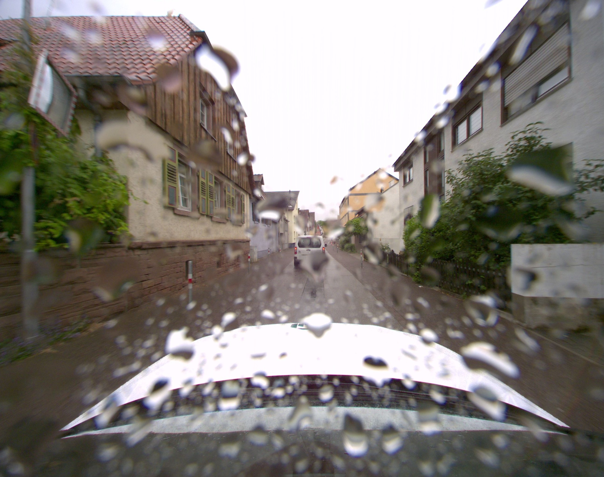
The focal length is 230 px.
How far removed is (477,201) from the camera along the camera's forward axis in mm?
4626

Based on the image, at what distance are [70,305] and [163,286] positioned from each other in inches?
75.6

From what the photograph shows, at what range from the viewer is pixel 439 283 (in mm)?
6179

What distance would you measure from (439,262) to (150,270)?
279 inches

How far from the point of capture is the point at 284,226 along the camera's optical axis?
105ft

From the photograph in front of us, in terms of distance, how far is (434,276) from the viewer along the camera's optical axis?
649 cm

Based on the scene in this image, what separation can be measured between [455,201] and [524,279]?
7.31 ft

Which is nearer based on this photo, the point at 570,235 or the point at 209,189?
the point at 570,235

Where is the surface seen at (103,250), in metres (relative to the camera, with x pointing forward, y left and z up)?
(3.86, 3.47, -0.23)

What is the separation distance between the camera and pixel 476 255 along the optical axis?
4.76 meters

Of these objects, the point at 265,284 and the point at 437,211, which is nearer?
the point at 437,211

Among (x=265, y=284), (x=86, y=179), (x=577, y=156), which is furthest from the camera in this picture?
(x=265, y=284)

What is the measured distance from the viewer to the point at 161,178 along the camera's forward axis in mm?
5370

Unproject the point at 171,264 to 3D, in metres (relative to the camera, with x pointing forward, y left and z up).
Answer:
(5.67, 3.37, -0.69)

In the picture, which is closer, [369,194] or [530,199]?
[530,199]

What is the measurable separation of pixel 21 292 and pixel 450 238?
8.43m

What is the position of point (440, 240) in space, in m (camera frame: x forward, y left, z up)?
(6.56, -3.90, -0.09)

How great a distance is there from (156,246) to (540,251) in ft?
24.0

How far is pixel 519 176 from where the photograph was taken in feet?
12.7

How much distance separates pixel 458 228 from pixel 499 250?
1.21 meters

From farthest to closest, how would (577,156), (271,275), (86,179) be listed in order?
(271,275) > (577,156) > (86,179)

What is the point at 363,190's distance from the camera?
1489 inches

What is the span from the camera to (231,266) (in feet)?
33.1
